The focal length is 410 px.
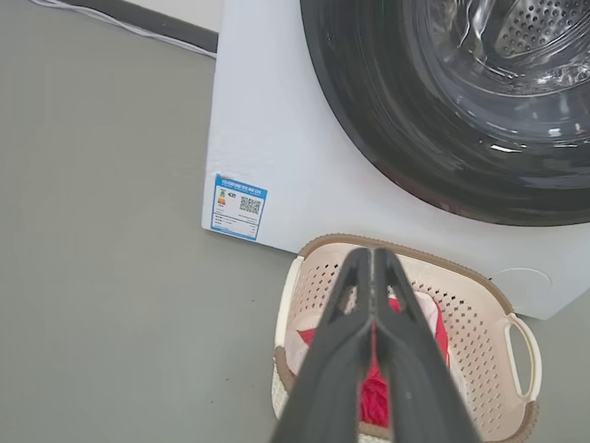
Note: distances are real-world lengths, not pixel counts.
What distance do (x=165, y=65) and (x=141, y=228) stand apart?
0.465m

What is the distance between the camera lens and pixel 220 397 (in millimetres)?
528

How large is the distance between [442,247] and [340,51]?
332 millimetres

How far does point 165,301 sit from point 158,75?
21.90 inches

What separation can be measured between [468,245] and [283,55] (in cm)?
36.7

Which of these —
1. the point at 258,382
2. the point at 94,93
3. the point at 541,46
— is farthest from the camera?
the point at 94,93

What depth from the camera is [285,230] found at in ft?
2.104

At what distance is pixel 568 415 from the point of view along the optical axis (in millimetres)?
590

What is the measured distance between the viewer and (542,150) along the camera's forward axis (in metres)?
0.432

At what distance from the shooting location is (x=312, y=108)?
1.585 ft

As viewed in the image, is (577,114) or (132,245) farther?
(132,245)

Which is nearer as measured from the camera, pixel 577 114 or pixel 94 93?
pixel 577 114

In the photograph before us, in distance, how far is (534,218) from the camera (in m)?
0.457

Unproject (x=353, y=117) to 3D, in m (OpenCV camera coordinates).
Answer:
(0.063, -0.114, 0.445)

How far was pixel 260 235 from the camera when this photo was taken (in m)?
0.663

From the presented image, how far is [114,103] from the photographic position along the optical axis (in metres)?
0.851

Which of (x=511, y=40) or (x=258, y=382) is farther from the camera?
(x=258, y=382)

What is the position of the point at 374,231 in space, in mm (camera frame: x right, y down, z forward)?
(118, 14, 599)

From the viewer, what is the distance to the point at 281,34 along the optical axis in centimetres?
43.5

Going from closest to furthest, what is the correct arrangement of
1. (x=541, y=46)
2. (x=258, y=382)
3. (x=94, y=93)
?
1. (x=541, y=46)
2. (x=258, y=382)
3. (x=94, y=93)

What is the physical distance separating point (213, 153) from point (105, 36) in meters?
0.609

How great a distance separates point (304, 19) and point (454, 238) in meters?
0.361

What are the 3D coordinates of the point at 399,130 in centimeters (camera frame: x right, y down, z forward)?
(11.7, -10.3, 44.9)
